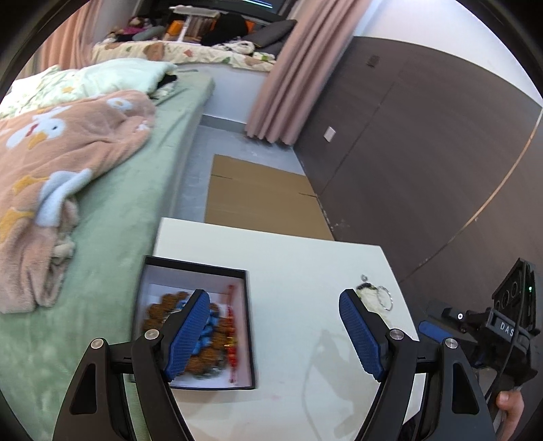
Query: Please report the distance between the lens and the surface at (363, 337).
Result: approximately 7.9cm
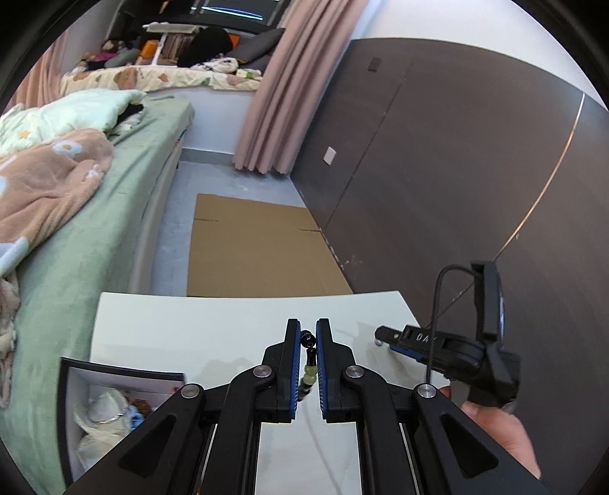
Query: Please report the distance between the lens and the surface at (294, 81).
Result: approximately 105.4cm
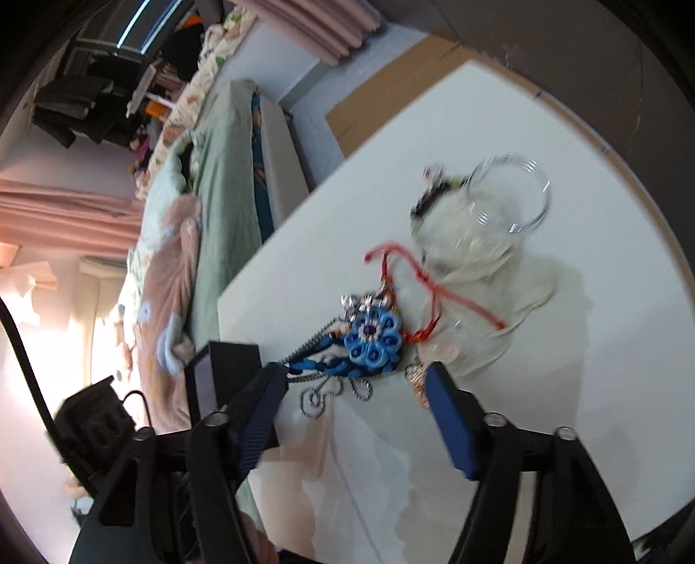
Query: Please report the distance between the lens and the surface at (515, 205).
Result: approximately 12.4cm
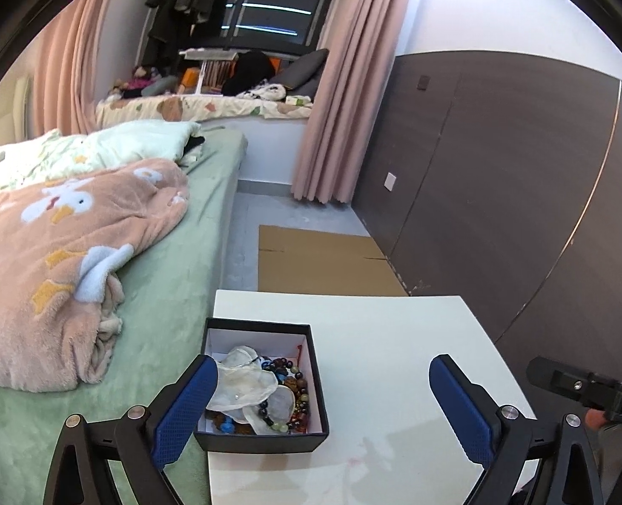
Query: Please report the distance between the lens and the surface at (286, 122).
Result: approximately 151.8cm
